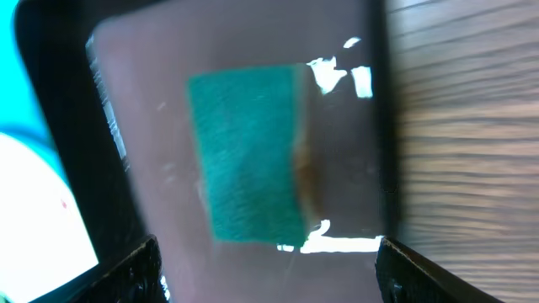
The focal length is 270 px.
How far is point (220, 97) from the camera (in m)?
0.13
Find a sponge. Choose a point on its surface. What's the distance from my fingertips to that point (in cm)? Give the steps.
Where the fingertips would meet: at (266, 250), depth ≈ 9.5 cm
Sponge: at (249, 102), depth ≈ 12.5 cm
Forward = object depth - fingertip depth = 12.5 - 9.5 = 3.0 cm
Right of the fingertips ≈ -0.8 cm
Down from the fingertips ≈ -5.7 cm
Straight-line distance = √(forward² + right² + down²) = √(3.0² + (-0.8)² + (-5.7)²) = 6.5 cm
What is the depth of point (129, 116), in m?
0.18
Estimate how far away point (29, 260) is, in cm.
26.9
